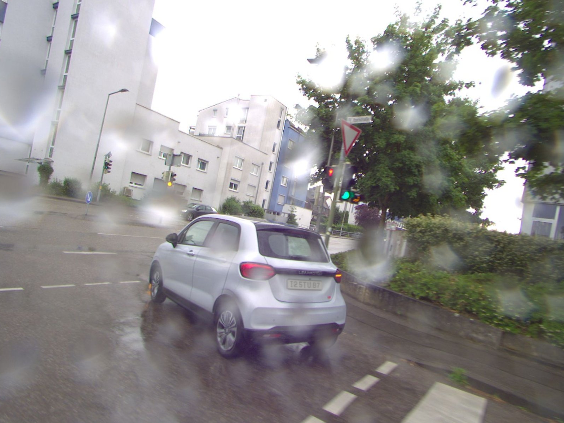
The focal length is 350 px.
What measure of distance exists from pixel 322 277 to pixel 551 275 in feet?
19.8

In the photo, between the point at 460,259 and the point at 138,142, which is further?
the point at 138,142

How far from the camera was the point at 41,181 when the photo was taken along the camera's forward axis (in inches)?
993

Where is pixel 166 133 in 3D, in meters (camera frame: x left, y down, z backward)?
(11.71, -7.64, -35.20)

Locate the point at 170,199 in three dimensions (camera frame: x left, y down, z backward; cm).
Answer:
(1188, -123, -3673)

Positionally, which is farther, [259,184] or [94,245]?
[259,184]

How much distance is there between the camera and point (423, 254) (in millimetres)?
9114

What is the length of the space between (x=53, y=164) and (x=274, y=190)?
3056cm

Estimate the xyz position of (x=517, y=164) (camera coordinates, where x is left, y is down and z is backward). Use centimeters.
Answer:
(-510, -98, -770)

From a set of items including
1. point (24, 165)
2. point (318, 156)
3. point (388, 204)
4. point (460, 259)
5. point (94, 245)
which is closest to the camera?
point (460, 259)

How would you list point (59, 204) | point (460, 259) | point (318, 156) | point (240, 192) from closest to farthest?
point (460, 259) < point (318, 156) < point (59, 204) < point (240, 192)

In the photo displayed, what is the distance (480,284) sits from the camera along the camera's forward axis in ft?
25.2

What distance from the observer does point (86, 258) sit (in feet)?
28.4

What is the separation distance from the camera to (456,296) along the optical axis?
6807 millimetres

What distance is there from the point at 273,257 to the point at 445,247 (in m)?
6.51

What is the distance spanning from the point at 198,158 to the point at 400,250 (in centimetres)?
3205

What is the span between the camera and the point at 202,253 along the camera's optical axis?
14.9ft

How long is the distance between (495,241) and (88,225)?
1484 cm

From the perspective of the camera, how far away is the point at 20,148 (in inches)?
1137

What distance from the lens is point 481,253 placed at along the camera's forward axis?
8.03 metres

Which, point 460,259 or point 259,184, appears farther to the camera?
point 259,184

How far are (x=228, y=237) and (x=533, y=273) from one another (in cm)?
660

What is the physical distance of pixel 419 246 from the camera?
30.3 feet
